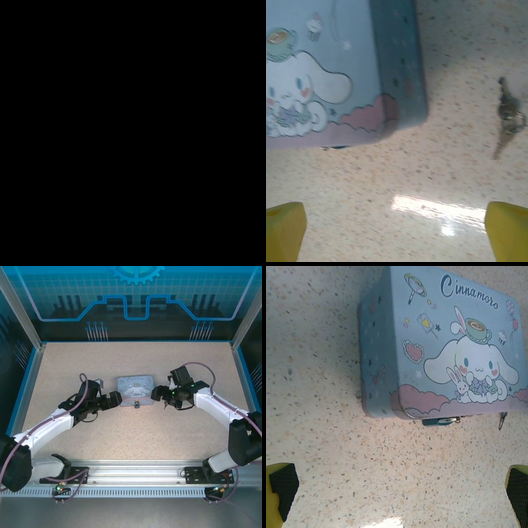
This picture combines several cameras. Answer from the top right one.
In the plane normal to the approach direction, the tool must move to align with the key near (508, 117) by 82 mm right and 15 mm up.
